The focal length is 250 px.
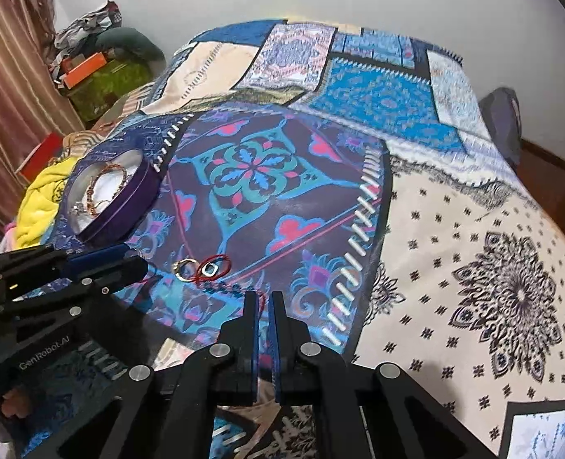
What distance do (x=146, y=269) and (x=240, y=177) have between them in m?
0.098

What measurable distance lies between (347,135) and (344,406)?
232 mm

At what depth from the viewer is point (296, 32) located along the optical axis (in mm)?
511

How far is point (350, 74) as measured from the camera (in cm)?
43.4

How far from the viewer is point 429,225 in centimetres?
15.8

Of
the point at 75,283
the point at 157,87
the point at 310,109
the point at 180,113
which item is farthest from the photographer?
the point at 157,87

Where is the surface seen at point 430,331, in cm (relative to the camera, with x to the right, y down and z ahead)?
(8.3, 5.5, 11.6)

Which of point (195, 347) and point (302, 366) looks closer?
point (302, 366)

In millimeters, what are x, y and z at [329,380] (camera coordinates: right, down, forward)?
(15, 43, 64)

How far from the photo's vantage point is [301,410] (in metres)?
0.115

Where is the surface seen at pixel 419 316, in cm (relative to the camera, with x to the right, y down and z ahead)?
(8.2, 5.0, 12.8)

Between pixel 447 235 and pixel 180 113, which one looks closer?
pixel 447 235

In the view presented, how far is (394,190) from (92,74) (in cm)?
164.5

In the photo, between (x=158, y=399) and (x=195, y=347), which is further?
(x=195, y=347)

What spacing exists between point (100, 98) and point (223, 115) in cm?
151.0

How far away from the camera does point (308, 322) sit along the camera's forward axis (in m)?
0.152

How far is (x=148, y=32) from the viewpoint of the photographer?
43.45 inches

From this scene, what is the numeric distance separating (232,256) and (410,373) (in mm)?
136

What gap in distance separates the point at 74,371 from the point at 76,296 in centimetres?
8.4

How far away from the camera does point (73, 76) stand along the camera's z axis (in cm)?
88.4

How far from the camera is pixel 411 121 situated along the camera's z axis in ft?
1.141

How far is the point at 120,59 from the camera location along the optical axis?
42.27 inches

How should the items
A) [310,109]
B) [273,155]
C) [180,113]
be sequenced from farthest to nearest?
[310,109], [180,113], [273,155]
